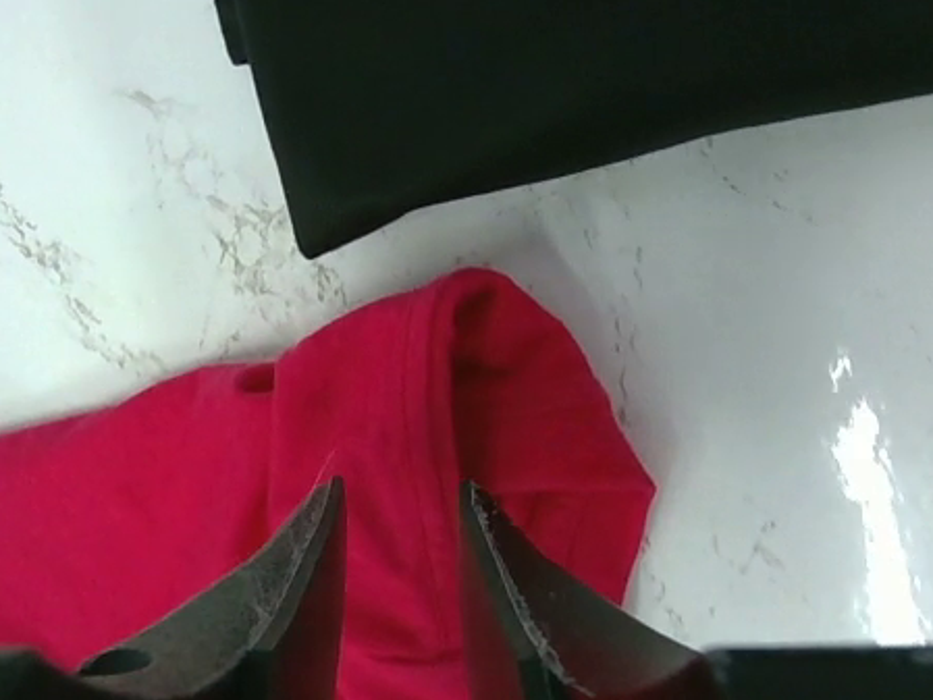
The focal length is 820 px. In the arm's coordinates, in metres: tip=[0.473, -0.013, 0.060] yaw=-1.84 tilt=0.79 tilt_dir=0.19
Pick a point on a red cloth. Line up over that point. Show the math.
Red cloth: at (55, 536)
Spot straight below the gripper: (436, 482)
Offset right in the picture ≈ -0.132 m
Offset up in the picture ≈ -0.037 m
Picture right, in the arm's axes = (cos(yaw), sin(yaw)) = (cos(-1.84), sin(-1.84)) = (-0.266, -0.964)
Picture up, in the arm's axes = (-sin(yaw), cos(yaw)) = (0.964, -0.266)
Move = offset right * picture right + offset up * picture up = -0.132 * (-0.266, -0.964) + (-0.037) * (0.964, -0.266) = (-0.001, 0.137) m
New position = tip + move = (0.473, -0.013) + (-0.001, 0.137) = (0.472, 0.124) m
Length of the move = sqrt((-0.001)^2 + 0.137^2) = 0.137 m
Already lined up (within 0.02 m)? 0.137 >= 0.02, so no
